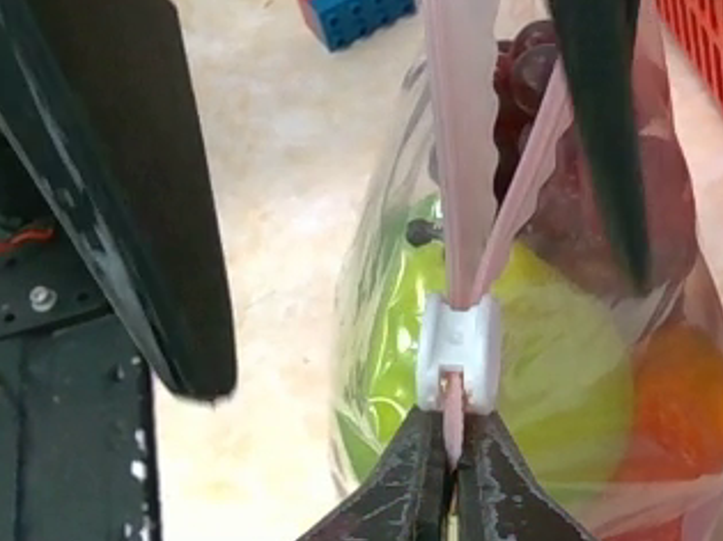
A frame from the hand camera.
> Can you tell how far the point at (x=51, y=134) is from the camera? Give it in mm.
Approximately 110 mm.
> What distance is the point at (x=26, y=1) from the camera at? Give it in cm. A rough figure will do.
It's about 11 cm away.
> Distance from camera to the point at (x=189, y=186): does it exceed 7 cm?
yes
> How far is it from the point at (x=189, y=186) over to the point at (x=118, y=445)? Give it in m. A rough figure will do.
Straight line: 0.38 m.
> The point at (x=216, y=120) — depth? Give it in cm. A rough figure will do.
I'd say 62 cm.
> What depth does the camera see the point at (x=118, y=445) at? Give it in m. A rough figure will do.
That's 0.49 m.
